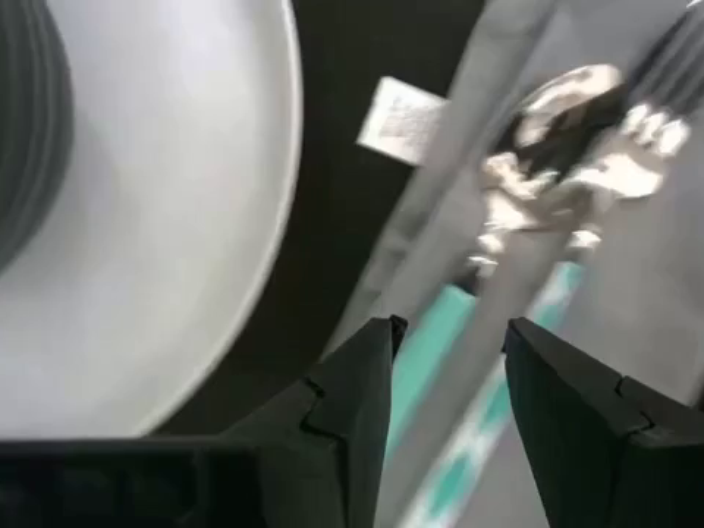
To stop the fork at pixel <687, 60> from being pushed sideways into the spoon at pixel <571, 110>, which side of the fork at pixel <687, 60> should a stopper go on, left or right, as the camera sees it?
left
Looking at the front of a transparency of this image, is the spoon at pixel <571, 110> on the right or left of the fork at pixel <687, 60>?
left
